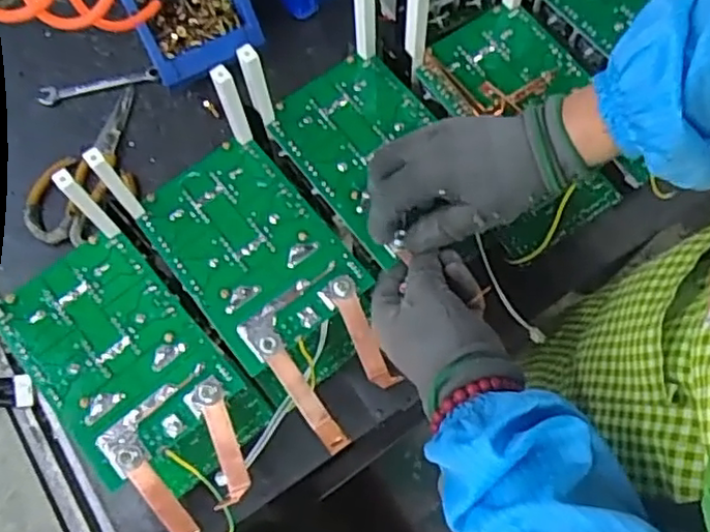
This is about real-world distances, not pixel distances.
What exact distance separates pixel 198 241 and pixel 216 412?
129 millimetres

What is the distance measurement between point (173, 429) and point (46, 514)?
0.211 m

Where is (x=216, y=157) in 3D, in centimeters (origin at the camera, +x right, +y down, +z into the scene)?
(-10.8, -8.5, 52.5)

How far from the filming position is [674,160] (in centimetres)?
37.8

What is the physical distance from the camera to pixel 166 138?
0.681m

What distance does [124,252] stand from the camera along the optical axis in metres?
0.502

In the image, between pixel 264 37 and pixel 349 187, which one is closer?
pixel 349 187

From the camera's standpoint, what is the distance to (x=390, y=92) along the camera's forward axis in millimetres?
539

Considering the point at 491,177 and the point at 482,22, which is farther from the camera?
the point at 482,22

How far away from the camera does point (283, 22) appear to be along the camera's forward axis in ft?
2.349

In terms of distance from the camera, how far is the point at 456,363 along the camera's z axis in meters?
0.398

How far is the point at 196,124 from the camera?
68.5cm

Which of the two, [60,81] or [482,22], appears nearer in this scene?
[482,22]

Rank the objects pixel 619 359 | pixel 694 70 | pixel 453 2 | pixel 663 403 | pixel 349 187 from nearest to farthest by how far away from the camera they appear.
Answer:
pixel 694 70, pixel 663 403, pixel 619 359, pixel 349 187, pixel 453 2

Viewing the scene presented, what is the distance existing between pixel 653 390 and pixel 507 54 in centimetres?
29.0

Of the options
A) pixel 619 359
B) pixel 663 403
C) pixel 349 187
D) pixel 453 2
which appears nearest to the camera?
pixel 663 403

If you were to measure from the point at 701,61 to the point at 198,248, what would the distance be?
34.8 centimetres

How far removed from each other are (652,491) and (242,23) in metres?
0.553

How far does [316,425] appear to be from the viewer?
1.551 feet

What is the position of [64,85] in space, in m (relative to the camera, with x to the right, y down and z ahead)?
(-0.304, -0.189, 0.700)

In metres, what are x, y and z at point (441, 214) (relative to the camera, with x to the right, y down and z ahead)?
(0.059, -0.035, 0.456)

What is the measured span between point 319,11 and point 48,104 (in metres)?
0.301

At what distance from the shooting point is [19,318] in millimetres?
486
